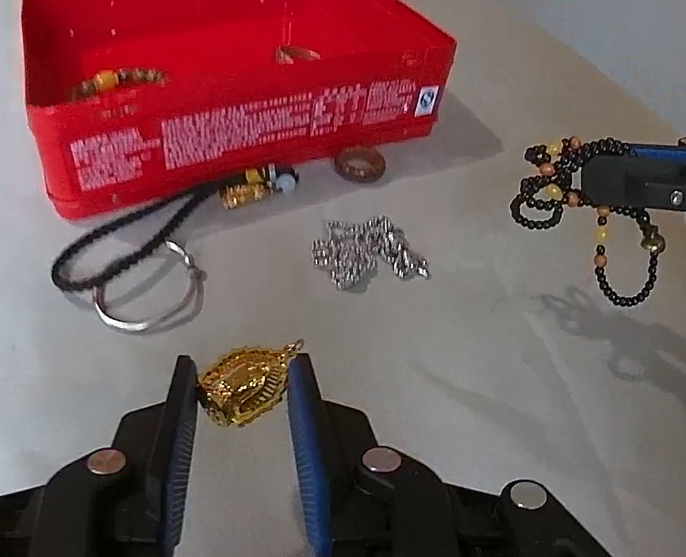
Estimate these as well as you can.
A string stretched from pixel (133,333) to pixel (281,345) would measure 2.4 inches.
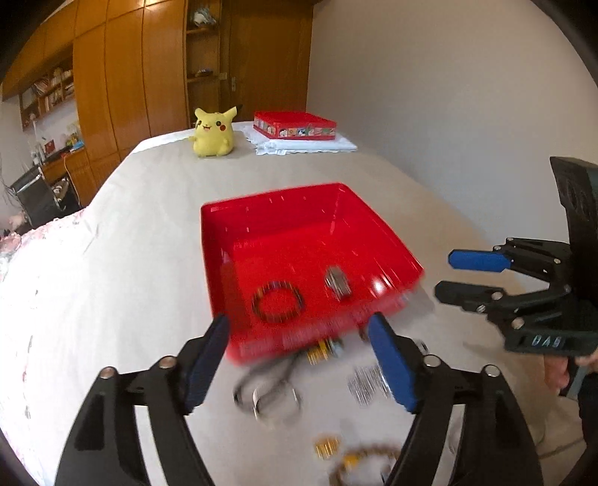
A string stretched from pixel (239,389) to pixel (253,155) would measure 24.4 inches.
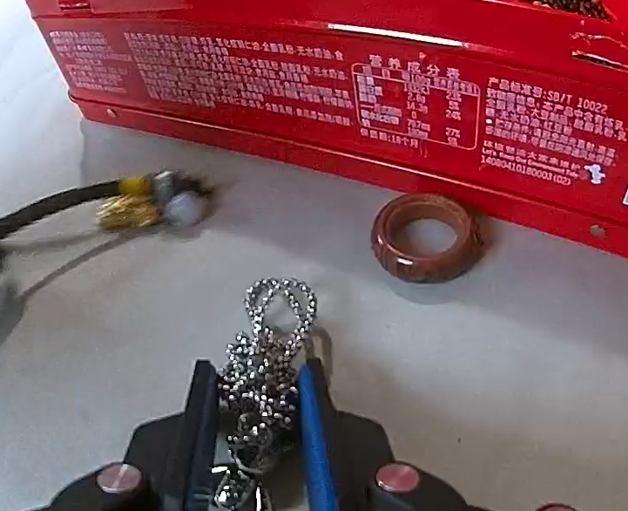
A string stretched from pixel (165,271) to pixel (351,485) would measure 3.7 inches.
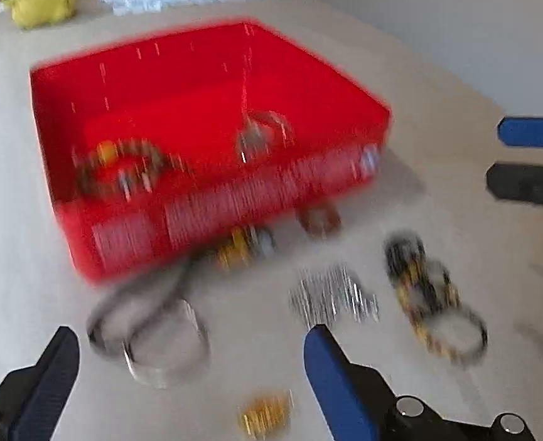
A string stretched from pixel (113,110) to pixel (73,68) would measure 2.5 inches.
